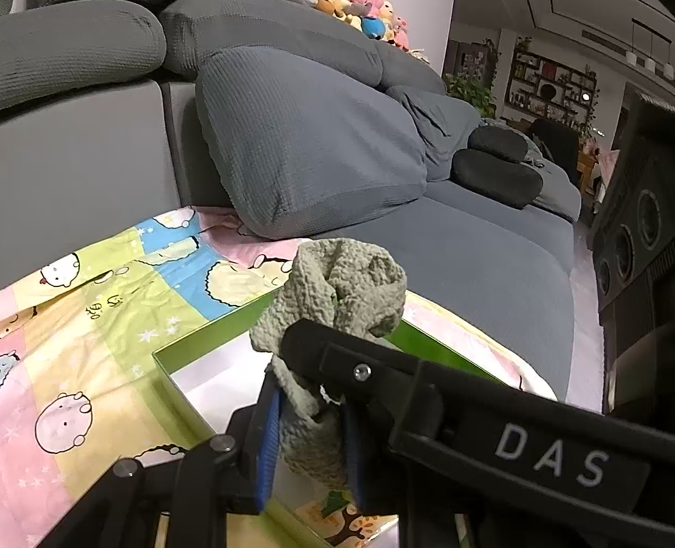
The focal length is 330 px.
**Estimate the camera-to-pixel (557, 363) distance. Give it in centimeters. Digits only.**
42.4

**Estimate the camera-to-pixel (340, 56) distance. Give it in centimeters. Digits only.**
74.3

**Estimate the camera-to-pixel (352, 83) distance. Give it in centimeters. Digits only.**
61.2

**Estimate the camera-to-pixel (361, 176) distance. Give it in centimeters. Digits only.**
60.6

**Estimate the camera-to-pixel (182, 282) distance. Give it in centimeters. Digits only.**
42.6

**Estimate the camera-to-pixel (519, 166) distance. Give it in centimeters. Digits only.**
110.1

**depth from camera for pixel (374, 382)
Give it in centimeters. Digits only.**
7.9

